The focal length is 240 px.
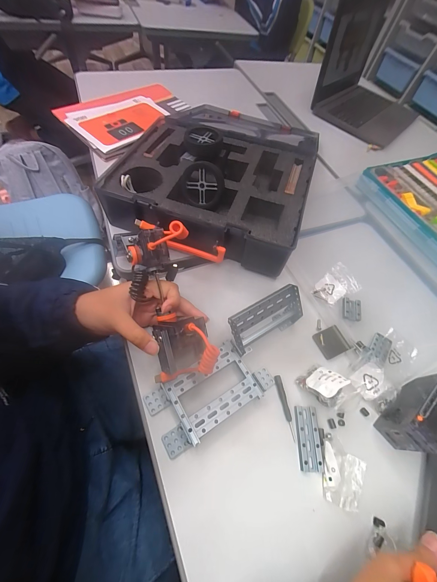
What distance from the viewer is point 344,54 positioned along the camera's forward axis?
0.65 meters

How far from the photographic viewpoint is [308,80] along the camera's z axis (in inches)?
37.79

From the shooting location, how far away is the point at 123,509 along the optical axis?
342 millimetres

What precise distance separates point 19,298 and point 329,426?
398mm

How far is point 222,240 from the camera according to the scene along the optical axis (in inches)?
13.48

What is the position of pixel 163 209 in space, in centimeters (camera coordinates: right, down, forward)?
(-7.6, -11.2, 33.4)

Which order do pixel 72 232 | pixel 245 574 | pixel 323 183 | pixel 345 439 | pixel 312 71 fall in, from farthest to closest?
pixel 312 71, pixel 72 232, pixel 323 183, pixel 345 439, pixel 245 574

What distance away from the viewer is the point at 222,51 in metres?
1.05

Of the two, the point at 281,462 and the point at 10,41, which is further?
the point at 10,41

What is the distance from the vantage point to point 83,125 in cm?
51.7

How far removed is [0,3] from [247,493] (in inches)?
58.97

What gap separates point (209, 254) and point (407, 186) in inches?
17.45

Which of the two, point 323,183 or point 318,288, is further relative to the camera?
point 323,183

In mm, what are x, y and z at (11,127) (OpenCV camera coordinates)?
(-1102, -868, 1287)

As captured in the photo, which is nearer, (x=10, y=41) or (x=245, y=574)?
(x=245, y=574)

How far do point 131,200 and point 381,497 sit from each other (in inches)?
18.33

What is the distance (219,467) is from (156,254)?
0.793ft

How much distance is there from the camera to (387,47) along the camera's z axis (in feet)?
5.13

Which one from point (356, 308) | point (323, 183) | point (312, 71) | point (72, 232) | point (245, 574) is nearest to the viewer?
point (245, 574)

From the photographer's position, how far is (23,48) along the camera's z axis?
35.14 inches

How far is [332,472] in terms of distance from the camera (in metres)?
0.26

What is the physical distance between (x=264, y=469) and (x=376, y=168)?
1.899 ft

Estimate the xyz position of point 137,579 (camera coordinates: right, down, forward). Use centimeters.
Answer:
(-10.4, 36.9, 31.0)
